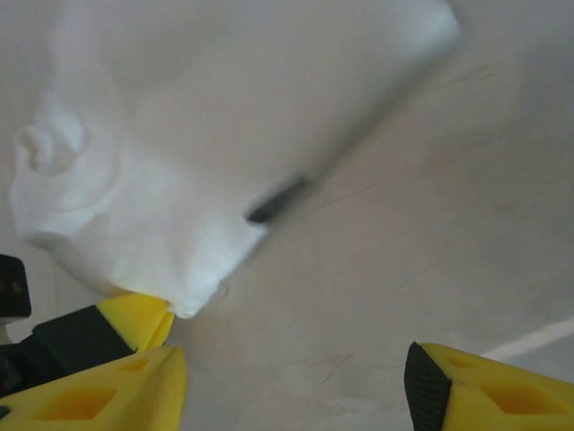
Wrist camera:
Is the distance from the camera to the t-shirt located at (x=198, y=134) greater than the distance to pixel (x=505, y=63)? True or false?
True

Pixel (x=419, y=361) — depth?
83 millimeters

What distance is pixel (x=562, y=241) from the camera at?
134 millimeters

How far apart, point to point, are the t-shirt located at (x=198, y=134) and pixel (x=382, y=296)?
134 millimeters

